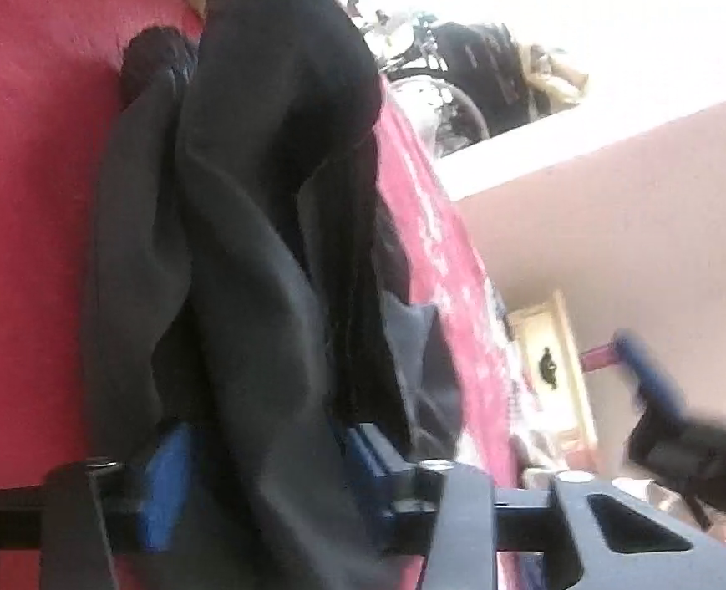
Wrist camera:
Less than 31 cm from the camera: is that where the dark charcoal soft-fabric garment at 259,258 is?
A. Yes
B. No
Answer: A
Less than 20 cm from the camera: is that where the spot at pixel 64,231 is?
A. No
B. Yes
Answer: B
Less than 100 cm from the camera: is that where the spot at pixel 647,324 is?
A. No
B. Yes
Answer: A
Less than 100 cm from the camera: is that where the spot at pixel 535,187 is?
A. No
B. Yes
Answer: A
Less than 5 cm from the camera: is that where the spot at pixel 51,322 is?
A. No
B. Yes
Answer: A
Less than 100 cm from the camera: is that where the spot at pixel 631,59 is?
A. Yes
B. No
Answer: B
